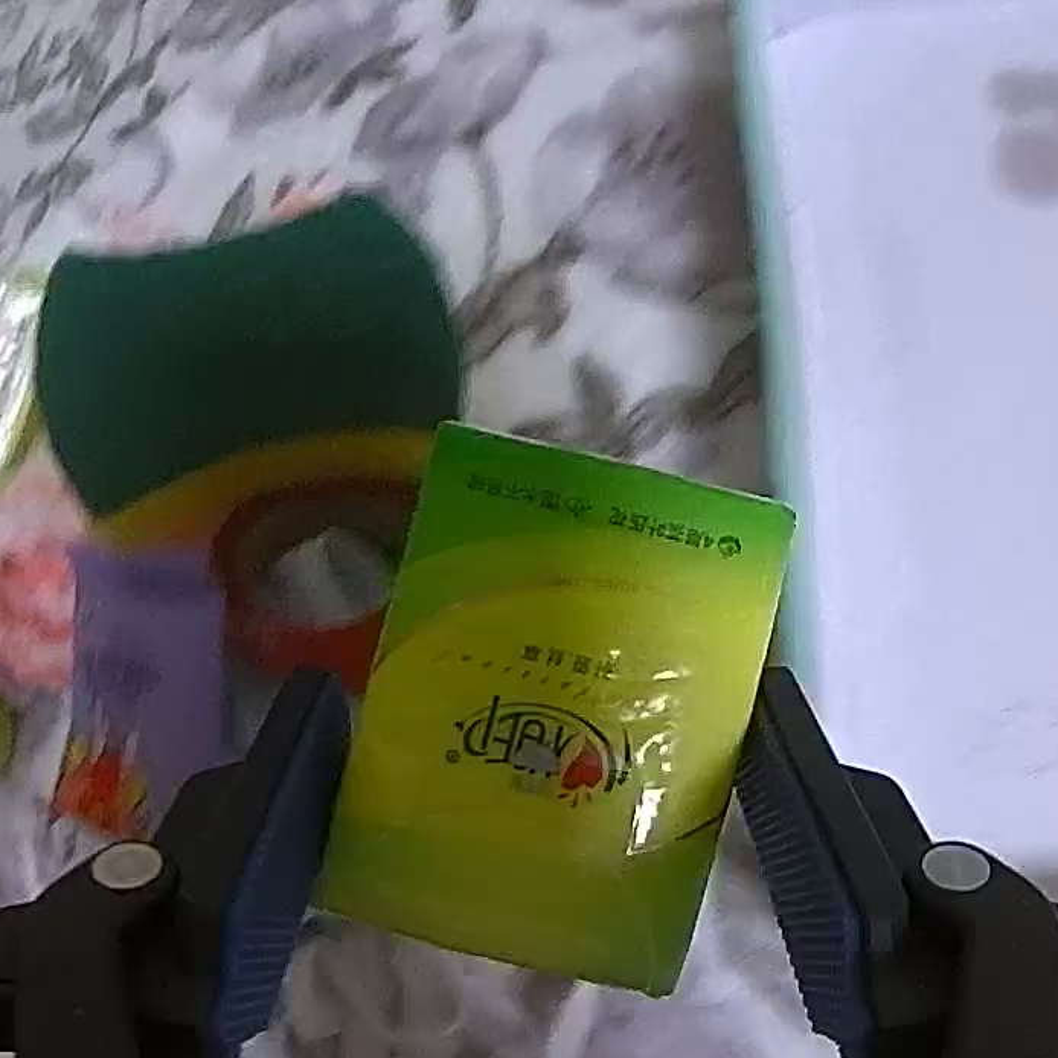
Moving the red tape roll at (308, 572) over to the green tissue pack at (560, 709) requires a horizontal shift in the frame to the right.
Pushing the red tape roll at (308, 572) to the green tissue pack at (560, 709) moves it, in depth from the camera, closer
